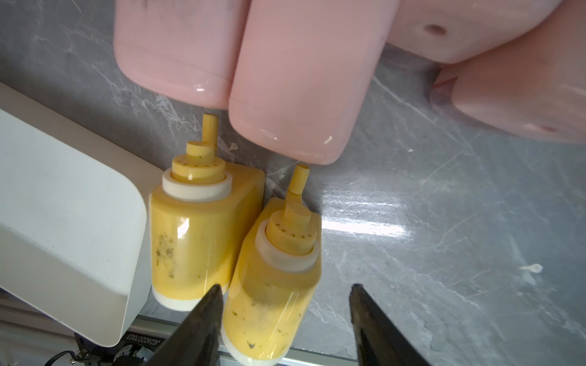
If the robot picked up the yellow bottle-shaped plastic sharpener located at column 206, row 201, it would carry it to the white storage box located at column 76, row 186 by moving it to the left in the frame.
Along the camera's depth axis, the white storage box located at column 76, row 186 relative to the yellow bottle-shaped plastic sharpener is farther.
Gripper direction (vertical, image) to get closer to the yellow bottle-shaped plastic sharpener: up.
